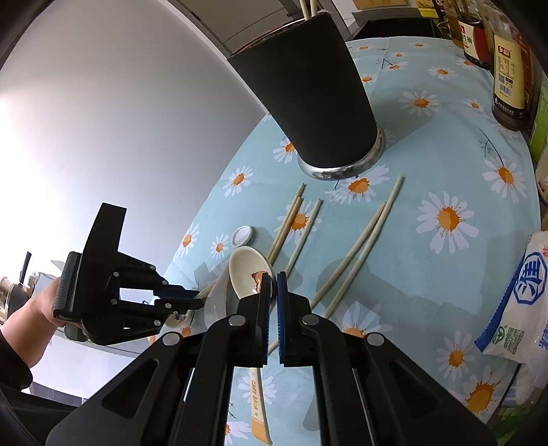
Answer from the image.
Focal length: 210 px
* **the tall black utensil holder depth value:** 15.5 cm
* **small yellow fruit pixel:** Can't see any small yellow fruit
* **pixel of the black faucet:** Black faucet not found
